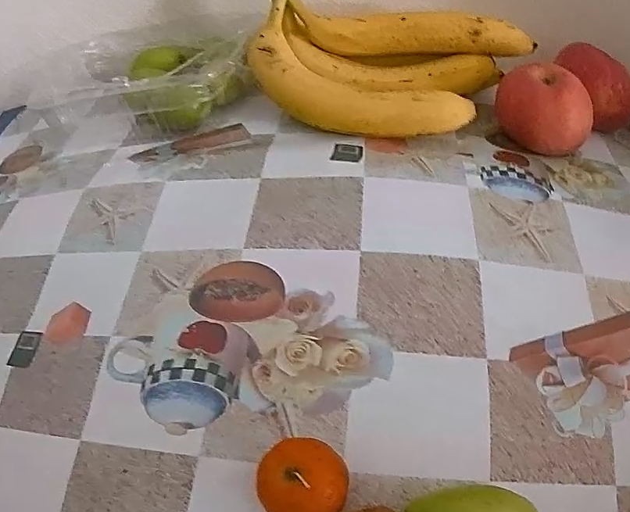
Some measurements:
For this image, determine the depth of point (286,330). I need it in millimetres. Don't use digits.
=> two hundred forty-two millimetres
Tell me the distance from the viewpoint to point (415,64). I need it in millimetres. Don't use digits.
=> three hundred sixty-five millimetres
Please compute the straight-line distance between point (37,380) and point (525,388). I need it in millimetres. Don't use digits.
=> two hundred sixty-two millimetres
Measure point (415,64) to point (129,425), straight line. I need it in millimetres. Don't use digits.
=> three hundred thirty-two millimetres
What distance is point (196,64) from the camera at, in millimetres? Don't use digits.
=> three hundred fifty-six millimetres
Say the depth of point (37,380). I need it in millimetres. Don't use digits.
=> two hundred thirty-four millimetres
